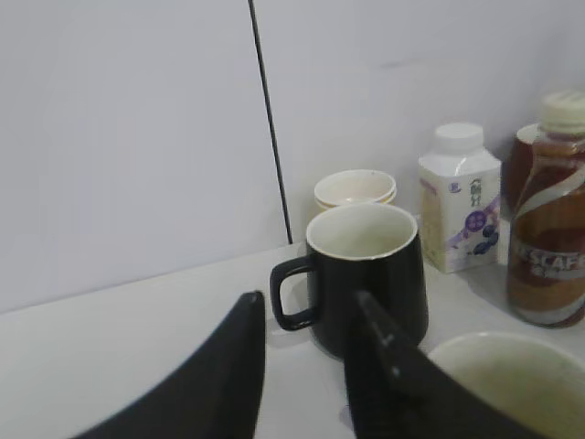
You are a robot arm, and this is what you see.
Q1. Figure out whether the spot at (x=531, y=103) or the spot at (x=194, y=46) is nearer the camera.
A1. Pretty sure it's the spot at (x=194, y=46).

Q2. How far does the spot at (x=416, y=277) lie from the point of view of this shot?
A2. Roughly 0.306 m from the viewpoint.

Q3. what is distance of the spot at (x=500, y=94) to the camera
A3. Somewhere near 0.481 m.

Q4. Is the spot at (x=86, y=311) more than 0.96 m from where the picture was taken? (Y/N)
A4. N.

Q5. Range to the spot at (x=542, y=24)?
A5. Depth: 0.462 m.

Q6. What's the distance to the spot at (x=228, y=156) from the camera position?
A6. It's about 0.428 m away.

